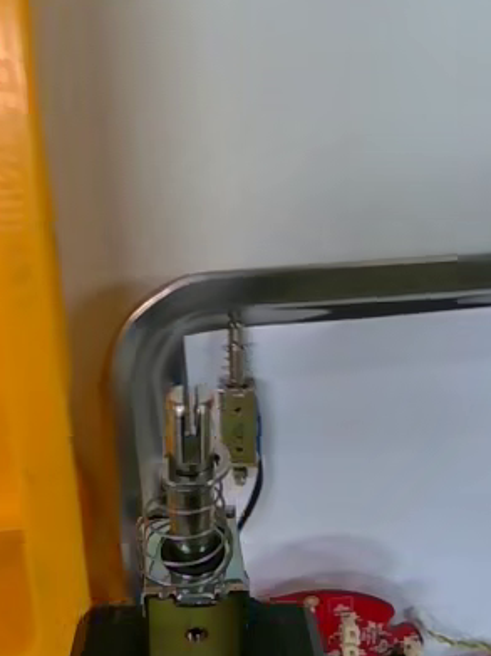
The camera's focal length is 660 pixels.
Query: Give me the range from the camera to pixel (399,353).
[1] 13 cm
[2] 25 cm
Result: 2
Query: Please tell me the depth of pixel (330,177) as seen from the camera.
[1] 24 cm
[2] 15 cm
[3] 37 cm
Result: 1
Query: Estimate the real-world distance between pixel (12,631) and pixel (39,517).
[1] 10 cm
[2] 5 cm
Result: 2
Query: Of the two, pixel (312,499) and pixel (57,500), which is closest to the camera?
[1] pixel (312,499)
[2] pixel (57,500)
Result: 2
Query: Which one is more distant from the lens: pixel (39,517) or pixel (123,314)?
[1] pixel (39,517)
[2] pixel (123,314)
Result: 2
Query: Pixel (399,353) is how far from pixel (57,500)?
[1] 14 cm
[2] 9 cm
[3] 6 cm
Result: 1
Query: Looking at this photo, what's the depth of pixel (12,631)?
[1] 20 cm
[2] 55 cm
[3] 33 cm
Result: 1
